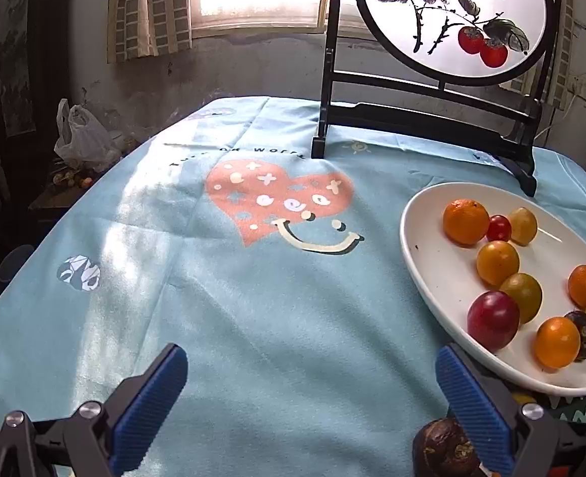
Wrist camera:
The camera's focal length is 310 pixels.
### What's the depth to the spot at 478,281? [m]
Approximately 0.232 metres.

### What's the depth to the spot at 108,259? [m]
Approximately 0.233 metres.

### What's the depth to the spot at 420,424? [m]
Approximately 0.148 metres.

